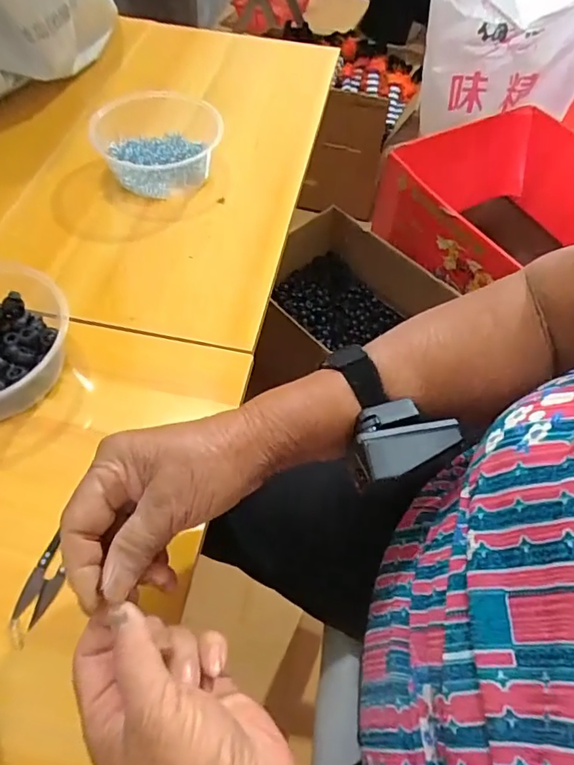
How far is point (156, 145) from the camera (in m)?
0.535
